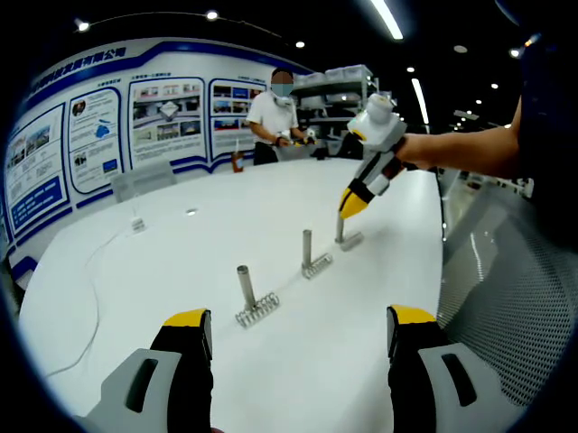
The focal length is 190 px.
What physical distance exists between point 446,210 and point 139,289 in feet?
3.838

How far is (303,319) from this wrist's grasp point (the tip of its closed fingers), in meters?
0.086

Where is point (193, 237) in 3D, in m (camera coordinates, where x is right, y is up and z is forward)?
(-0.209, -0.033, 0.355)

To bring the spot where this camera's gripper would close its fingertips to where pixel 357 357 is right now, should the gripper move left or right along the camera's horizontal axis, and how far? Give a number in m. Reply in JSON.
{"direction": "right", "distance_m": 0.054}

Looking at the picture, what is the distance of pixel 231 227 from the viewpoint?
39.5 cm

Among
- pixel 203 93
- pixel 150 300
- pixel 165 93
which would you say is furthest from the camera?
pixel 203 93

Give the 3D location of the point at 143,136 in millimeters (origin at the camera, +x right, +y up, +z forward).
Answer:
(-1591, 893, 1382)

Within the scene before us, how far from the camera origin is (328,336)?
0.166 m

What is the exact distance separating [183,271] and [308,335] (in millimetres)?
209

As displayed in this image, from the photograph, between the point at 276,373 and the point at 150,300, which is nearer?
the point at 276,373

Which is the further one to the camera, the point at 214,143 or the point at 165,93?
the point at 214,143

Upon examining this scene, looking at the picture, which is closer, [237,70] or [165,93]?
[165,93]

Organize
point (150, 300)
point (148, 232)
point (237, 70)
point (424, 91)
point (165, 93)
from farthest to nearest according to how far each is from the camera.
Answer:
point (424, 91) > point (237, 70) > point (165, 93) > point (148, 232) > point (150, 300)

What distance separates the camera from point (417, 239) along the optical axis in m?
0.330

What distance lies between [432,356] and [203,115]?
2.518 m

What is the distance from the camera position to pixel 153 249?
0.307 meters

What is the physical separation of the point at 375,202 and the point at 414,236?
21.3 cm

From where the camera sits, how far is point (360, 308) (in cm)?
19.7

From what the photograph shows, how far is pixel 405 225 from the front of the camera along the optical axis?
39.1 centimetres

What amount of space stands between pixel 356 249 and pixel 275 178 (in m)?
0.636

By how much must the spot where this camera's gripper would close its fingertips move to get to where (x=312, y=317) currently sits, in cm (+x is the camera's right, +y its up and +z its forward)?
(1.5, -4.6, 7.4)

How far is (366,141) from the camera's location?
0.845 ft

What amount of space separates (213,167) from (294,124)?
128.8 centimetres

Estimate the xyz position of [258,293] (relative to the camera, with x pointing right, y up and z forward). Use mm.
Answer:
(-45, -90, 224)

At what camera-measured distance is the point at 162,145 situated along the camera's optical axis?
1596mm

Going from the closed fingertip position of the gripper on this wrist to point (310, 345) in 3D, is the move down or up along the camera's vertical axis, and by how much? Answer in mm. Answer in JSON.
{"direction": "down", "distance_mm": 60}

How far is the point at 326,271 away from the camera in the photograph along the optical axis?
261 millimetres
